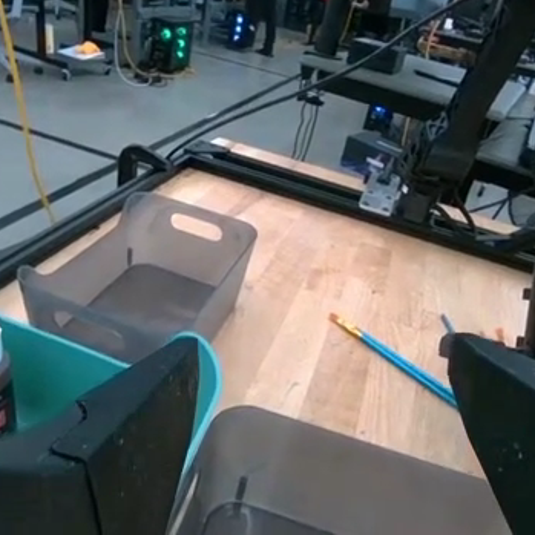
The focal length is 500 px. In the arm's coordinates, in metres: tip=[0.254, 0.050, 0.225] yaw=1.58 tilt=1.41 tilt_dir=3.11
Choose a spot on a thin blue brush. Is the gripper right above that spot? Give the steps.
Thin blue brush: pixel (402, 362)
Spot straight below the gripper: below the picture
Gap right in the picture ≈ 0.160 m
Gap up in the picture ≈ 0.285 m
Picture right, in the arm's axes = (cos(yaw), sin(yaw)) = (cos(1.58), sin(1.58)) = (-0.009, 1.000)
Picture up, in the arm's axes = (-sin(yaw), cos(yaw)) = (-1.000, -0.009)
Move = gap right × picture right + gap up × picture up = 0.160 × (-0.009, 1.000) + 0.285 × (-1.000, -0.009) = (-0.286, 0.157) m
Target = tip + move = (0.254, 0.050) + (-0.286, 0.157) = (-0.032, 0.207) m
Length of the move = √((-0.286)² + 0.157²) = 0.326 m
Lined up (within 0.02 m)? 0.326 ≥ 0.02, so no
